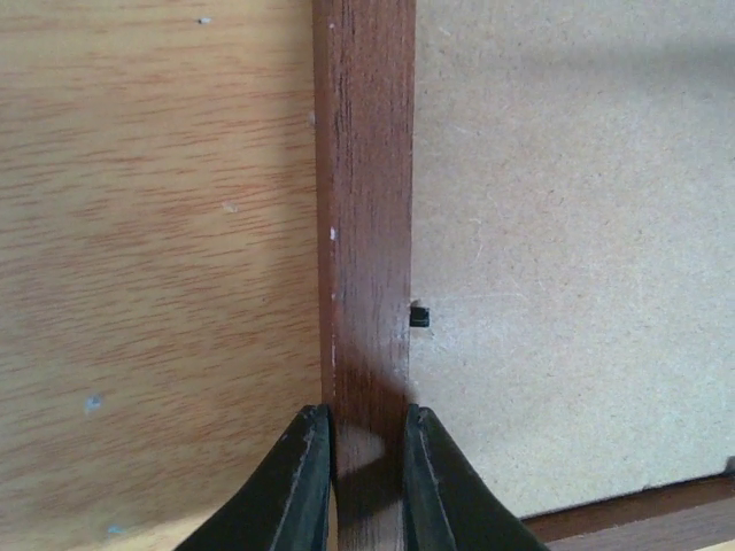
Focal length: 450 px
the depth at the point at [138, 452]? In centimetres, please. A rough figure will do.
9cm

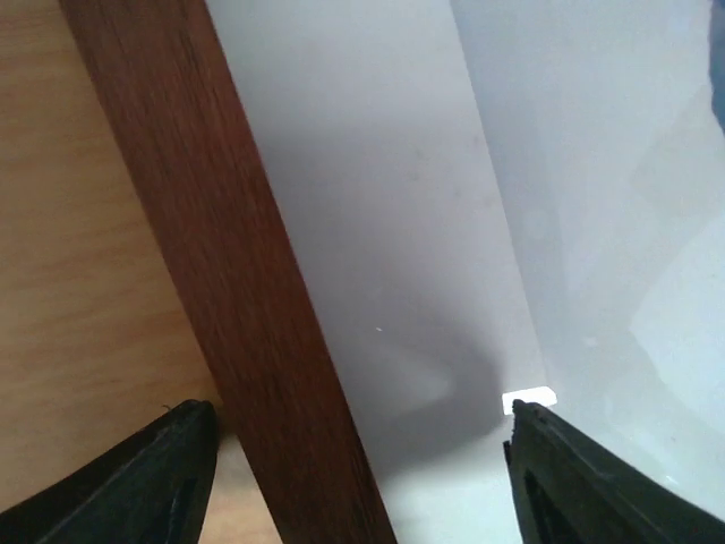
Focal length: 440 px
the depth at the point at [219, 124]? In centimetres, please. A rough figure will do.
7cm

